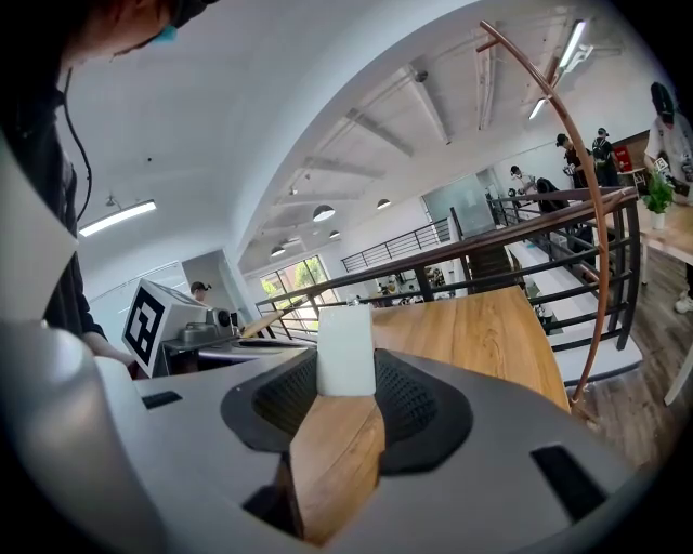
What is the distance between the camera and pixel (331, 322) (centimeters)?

Estimated at 10.5 cm.

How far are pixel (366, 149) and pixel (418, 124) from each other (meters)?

The distance is about 1.521 m.

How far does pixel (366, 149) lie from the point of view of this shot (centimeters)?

Depth: 364.6 cm.

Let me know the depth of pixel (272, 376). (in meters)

Roughly 0.067 m.

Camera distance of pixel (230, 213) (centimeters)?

Pixel (230, 213) sits about 253.9 cm away.

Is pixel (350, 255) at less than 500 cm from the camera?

no

